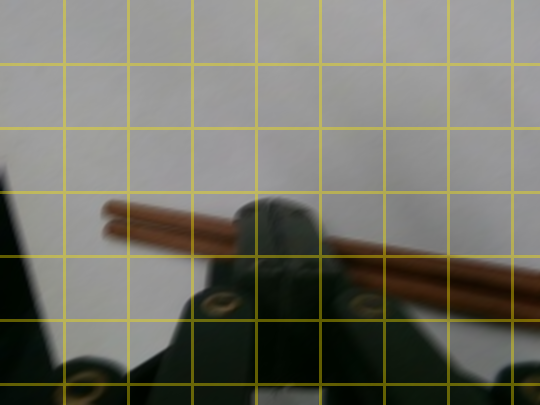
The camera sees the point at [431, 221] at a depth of 12 cm.
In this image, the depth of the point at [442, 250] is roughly 11 cm.
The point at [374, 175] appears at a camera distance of 12 cm.
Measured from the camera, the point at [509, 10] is 14 cm away.
